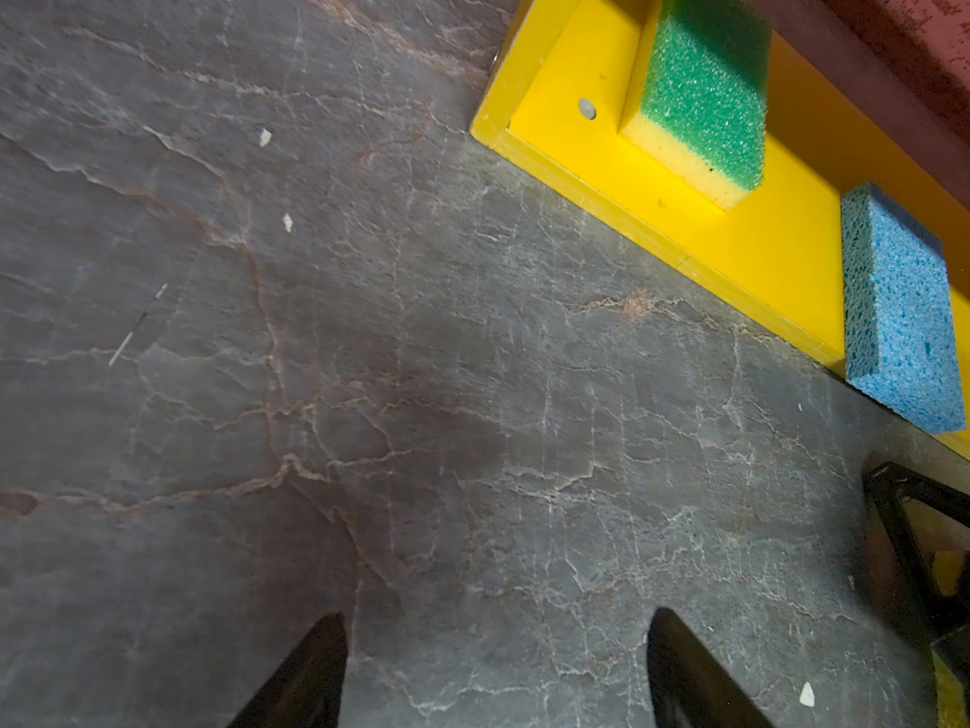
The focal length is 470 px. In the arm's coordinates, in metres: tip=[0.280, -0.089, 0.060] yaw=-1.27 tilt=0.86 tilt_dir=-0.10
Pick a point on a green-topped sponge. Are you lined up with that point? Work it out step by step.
Green-topped sponge: at (699, 83)
Where the gripper would land if it went straight down: (419, 606)
Gap right in the image ≈ 0.112 m
Gap up in the image ≈ 0.201 m
Image right, in the arm's axes = (cos(yaw), sin(yaw)) = (cos(-1.27), sin(-1.27)) = (0.296, -0.955)
Image up, in the arm's axes = (-sin(yaw), cos(yaw)) = (0.955, 0.296)
Move = gap right × image right + gap up × image up = 0.112 × (0.296, -0.955) + 0.201 × (0.955, 0.296) = (0.225, -0.047) m
New position = tip + move = (0.280, -0.089) + (0.225, -0.047) = (0.505, -0.136) m
Length of the move = √(0.225² + (-0.047)²) = 0.230 m
Lined up (within 0.02 m)? 0.230 ≥ 0.02, so no
